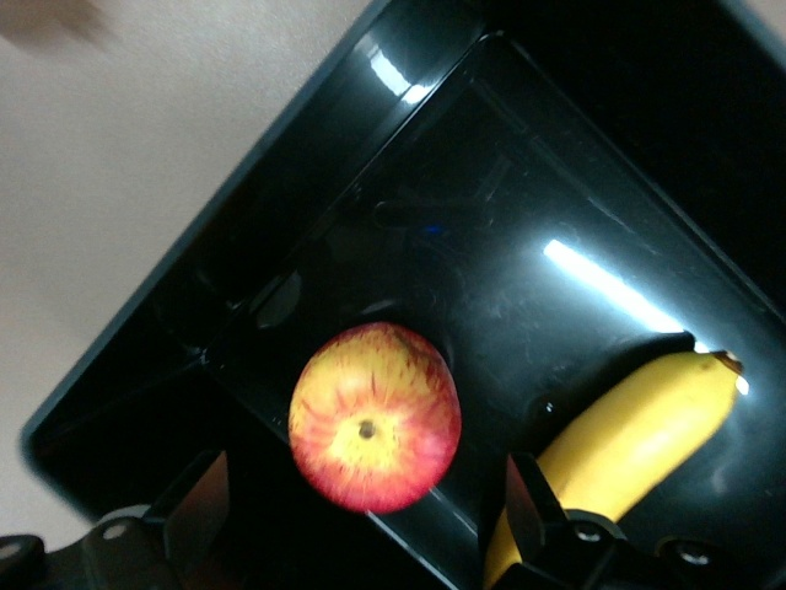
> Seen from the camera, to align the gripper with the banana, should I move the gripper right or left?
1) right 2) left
1
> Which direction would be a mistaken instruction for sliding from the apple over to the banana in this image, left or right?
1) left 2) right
1
